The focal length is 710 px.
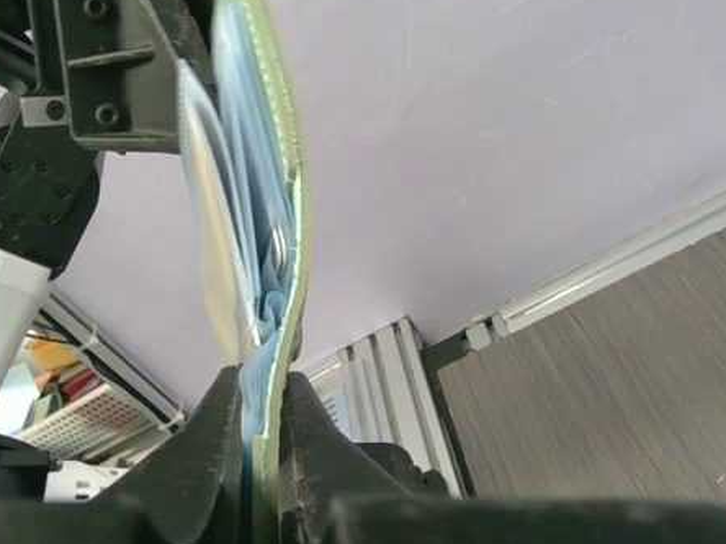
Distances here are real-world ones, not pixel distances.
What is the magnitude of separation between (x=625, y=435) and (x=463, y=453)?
5.41 inches

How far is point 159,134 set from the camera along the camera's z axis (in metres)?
0.189

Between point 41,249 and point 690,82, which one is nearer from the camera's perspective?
point 41,249

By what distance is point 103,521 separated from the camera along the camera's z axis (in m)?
0.032

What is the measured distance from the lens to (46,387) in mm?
966

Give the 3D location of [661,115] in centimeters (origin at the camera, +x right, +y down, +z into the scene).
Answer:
(27.6, -14.7, 70.8)

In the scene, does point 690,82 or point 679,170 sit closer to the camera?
point 690,82

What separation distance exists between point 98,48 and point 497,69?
0.515 metres

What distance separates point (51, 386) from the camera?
95.6cm

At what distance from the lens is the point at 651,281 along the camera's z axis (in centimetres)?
66.7

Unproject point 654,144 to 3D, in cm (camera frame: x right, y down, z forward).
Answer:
(27.8, -12.2, 72.6)

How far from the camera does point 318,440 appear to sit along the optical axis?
0.102 m

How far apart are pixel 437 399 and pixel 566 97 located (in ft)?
1.010

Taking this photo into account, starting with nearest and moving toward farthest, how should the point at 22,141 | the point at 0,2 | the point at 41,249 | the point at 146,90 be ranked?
the point at 146,90
the point at 0,2
the point at 22,141
the point at 41,249

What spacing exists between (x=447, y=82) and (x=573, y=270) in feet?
0.846

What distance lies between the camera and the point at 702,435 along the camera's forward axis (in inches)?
21.38

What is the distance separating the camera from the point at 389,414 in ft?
2.338

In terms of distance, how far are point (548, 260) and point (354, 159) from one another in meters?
0.249

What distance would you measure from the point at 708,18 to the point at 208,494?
70.3cm

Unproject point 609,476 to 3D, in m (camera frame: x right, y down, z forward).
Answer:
(0.184, 0.155, 0.555)

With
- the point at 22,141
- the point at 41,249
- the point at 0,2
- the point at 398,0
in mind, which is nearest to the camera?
the point at 0,2

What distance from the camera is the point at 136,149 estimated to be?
19.4 centimetres
